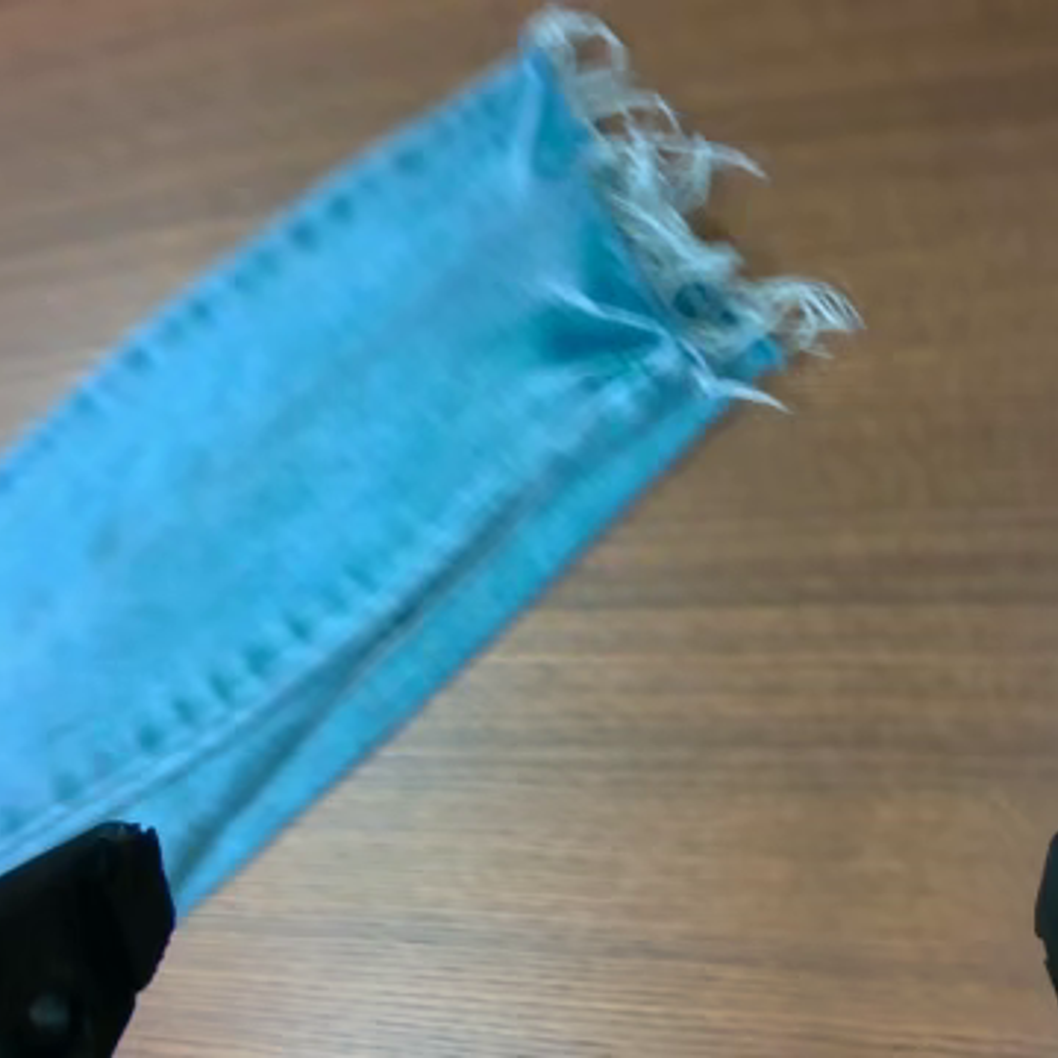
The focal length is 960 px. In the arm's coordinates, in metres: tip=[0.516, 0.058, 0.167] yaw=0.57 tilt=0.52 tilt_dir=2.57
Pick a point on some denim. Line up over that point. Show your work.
Denim: pixel (280, 515)
Going straight down, the gripper lands at: (751, 679)
Gap right in the image ≈ -0.148 m
Gap up in the image ≈ 0.046 m
Image right, in the arm's axes = (cos(yaw), sin(yaw)) = (cos(0.57), sin(0.57)) = (0.842, 0.540)
Image up, in the arm's axes = (-sin(yaw), cos(yaw)) = (-0.540, 0.842)
Move = gap right × image right + gap up × image up = -0.148 × (0.842, 0.540) + 0.046 × (-0.540, 0.842) = (-0.149, -0.041) m
Goal = tip + move = (0.516, 0.058) + (-0.149, -0.041) = (0.367, 0.017) m
Distance to move = √((-0.149)² + (-0.041)²) = 0.155 m
Lined up before moving (within 0.02 m)? 0.155 ≥ 0.02, so no
